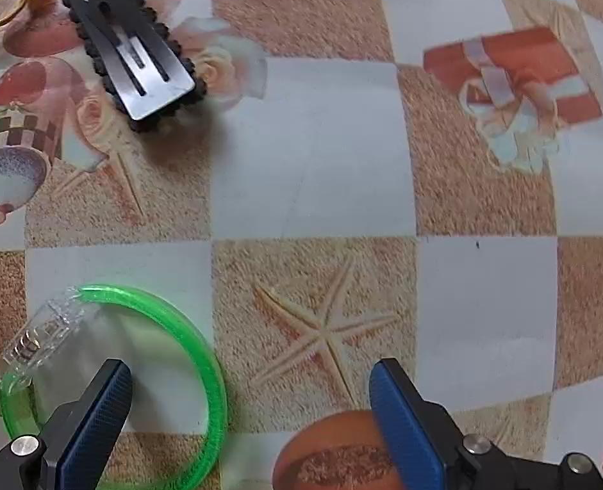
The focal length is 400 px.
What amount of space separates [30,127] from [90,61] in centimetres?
3.3

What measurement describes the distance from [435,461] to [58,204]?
0.130 metres

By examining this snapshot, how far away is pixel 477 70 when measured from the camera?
13.7cm

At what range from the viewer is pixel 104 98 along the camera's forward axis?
0.384 feet

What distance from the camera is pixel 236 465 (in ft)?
0.370

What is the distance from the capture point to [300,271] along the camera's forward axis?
121mm

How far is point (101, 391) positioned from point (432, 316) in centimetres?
10.3

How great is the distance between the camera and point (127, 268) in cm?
11.4

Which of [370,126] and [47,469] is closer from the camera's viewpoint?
[47,469]

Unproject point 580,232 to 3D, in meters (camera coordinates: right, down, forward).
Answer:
(0.120, -0.007, 0.138)

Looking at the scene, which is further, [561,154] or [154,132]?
[561,154]

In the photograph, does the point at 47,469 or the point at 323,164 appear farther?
the point at 323,164

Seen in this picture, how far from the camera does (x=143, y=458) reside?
10.9 centimetres

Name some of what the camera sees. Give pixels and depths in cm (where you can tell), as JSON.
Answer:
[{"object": "green plastic bangle", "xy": [196, 340]}, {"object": "black clip", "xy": [138, 52], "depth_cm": 11.3}]

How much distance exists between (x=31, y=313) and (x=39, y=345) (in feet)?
0.039

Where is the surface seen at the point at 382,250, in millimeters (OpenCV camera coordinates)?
(26, 2, 125)

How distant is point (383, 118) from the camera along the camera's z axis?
0.423 ft

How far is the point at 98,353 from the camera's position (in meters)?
0.110
